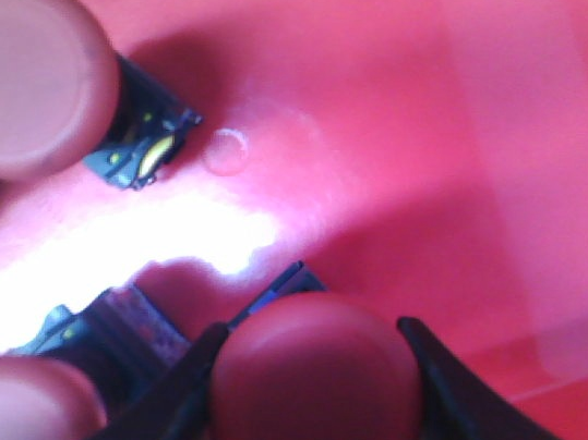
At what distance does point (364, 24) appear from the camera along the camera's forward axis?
178 mm

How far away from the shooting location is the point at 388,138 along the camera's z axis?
18.0 centimetres

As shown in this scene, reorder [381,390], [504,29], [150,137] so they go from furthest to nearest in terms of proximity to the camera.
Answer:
1. [504,29]
2. [150,137]
3. [381,390]

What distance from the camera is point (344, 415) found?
86 millimetres

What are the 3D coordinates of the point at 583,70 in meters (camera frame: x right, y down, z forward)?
(0.097, -0.050, 0.178)

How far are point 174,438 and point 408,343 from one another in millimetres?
46

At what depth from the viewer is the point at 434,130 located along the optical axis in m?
0.179

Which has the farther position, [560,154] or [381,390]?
[560,154]

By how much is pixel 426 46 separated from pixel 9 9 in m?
0.124

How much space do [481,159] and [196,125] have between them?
96 millimetres

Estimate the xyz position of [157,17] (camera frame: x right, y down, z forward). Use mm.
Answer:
(-45, -67, 179)

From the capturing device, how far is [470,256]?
0.181 meters

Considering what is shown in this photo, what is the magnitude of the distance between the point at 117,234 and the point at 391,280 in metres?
0.093

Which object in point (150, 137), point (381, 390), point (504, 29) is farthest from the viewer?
point (504, 29)

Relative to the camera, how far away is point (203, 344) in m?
0.101

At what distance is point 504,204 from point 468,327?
0.044m

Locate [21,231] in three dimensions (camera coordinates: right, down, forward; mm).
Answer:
(-91, 4, 183)

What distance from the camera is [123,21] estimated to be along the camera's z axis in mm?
179

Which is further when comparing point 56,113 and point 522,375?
point 522,375

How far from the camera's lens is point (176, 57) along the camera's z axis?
179 mm

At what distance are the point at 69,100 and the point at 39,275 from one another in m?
0.098

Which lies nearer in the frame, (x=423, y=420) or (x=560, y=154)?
(x=423, y=420)

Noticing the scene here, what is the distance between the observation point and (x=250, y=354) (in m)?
0.089
